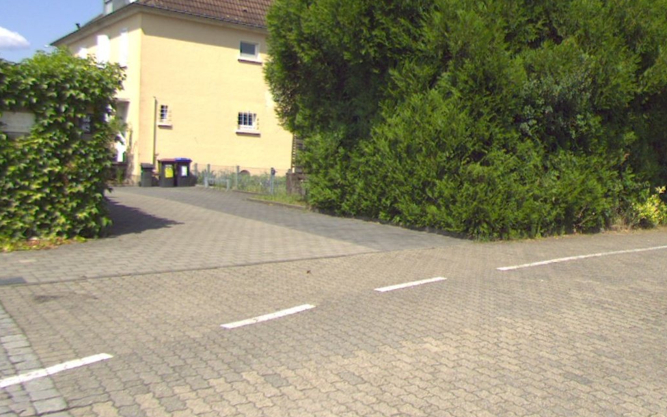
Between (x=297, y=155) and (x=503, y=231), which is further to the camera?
(x=297, y=155)

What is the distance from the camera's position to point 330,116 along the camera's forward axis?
14.5 m

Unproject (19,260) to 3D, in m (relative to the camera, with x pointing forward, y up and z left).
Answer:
(8.62, -0.60, 3.76)

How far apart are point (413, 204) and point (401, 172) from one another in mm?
630

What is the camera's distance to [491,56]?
10931 millimetres

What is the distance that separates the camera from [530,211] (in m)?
11.3

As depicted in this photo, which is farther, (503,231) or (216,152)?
(216,152)

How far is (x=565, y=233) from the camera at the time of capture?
1206cm

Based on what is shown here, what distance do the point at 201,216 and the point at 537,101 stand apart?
7166 millimetres

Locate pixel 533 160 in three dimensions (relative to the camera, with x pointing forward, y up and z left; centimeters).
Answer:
(1155, 85, -369)

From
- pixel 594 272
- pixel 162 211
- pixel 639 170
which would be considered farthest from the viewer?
pixel 162 211

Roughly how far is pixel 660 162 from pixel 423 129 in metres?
6.00

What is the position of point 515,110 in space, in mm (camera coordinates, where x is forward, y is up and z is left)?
(11414, 1717, -3310)

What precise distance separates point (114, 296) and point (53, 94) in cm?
433

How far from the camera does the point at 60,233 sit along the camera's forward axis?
10.2 metres

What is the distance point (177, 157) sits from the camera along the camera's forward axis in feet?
84.4

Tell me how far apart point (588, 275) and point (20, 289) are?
21.1 ft

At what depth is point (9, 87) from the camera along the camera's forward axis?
31.5 ft

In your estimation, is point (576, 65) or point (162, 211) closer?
point (576, 65)

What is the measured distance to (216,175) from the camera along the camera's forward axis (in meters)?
27.0

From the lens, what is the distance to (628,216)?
13.3m

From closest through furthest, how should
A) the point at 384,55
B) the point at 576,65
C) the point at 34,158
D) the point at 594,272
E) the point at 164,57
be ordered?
the point at 594,272, the point at 34,158, the point at 576,65, the point at 384,55, the point at 164,57

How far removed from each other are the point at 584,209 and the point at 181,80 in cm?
1806
